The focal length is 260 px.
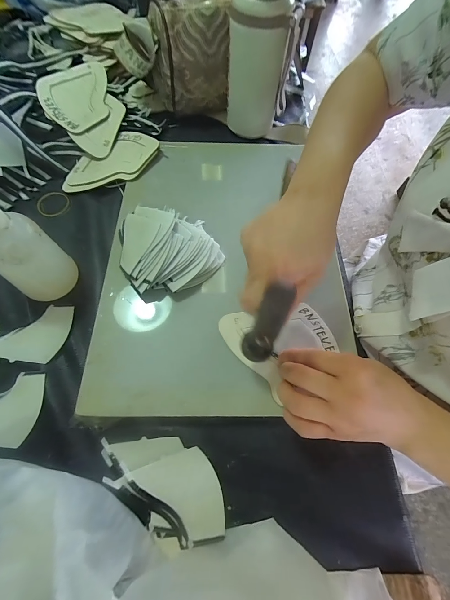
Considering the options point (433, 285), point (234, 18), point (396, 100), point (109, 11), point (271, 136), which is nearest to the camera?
point (433, 285)

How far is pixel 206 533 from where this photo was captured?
0.224 metres

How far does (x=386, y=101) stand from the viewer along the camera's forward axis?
0.888 feet

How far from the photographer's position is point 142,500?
23.1cm

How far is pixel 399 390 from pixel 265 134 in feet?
1.474

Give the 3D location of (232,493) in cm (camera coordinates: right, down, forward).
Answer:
(0.7, 18.0, 24.5)

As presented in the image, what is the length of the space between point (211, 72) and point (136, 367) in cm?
46.2

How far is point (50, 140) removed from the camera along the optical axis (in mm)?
412

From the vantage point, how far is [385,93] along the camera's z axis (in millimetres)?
264

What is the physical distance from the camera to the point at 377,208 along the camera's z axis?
141.9 cm

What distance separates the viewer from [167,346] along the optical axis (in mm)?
291

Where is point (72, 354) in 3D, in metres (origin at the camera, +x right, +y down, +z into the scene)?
(-0.172, 0.062, 0.298)

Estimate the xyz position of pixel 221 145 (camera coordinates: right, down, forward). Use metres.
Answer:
(-0.005, -0.248, 0.425)

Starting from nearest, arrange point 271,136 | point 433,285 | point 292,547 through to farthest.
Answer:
point 433,285 → point 292,547 → point 271,136

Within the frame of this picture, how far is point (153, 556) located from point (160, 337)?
0.610 feet

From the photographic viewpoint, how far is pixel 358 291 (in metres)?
0.331

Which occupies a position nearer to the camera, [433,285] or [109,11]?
[433,285]

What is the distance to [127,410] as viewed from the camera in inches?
10.08

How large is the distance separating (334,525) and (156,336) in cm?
24.6

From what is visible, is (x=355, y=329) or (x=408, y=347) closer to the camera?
(x=408, y=347)

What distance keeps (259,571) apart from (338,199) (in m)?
0.295

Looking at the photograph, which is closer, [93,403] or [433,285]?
[433,285]

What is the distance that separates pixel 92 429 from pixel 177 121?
0.494 metres
